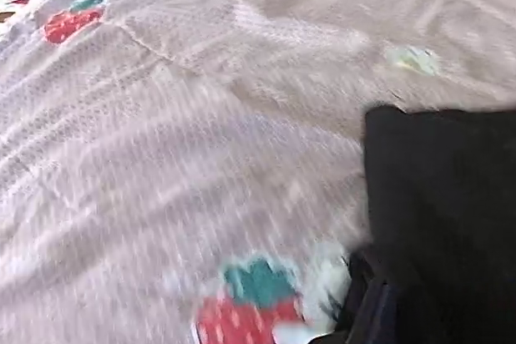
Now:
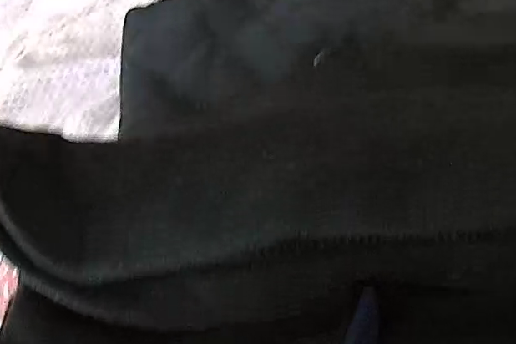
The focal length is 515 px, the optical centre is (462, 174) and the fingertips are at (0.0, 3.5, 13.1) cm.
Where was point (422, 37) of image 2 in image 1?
out of view
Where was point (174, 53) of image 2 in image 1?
[439, 180]
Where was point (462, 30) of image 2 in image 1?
out of view
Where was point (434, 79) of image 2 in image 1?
out of view
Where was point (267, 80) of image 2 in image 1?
out of view
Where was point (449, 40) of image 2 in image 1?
out of view
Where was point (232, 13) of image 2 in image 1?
[495, 165]
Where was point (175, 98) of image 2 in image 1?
[440, 228]
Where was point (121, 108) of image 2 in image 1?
[368, 208]
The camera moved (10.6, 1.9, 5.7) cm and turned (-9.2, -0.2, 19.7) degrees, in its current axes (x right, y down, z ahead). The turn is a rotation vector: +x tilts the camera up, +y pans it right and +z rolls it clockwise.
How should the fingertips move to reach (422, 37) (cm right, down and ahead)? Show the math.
Match in image 1: out of view, so can't triangulate
Depth by eye ≈ 18.1 cm
Right of the camera = (x − centre x) × depth ÷ focal length = (422 − 462) × 18.1 ÷ 515 = -1.4 cm
Down from the camera = (y − centre y) × depth ÷ focal length = (37 − 174) × 18.1 ÷ 515 = -4.8 cm
From the fingertips = (right, down, depth) − fingertips = (-1.4, -4.8, 18.1) − (0.0, 3.5, 13.1) = (-1.4, -8.3, 5.0) cm
Between the fingers? no
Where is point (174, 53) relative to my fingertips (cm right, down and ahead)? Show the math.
Match in image 1: (439, 180)
Lens distortion: too large to triangulate
Depth by eye ≈ 19.0 cm
Right of the camera ≈ -12.2 cm
Down from the camera ≈ -5.1 cm
From the fingertips = (right, down, depth) − fingertips = (-12.2, -5.1, 19.0) − (0.0, 3.5, 13.1) = (-12.2, -8.6, 5.9) cm
Between the fingers? no
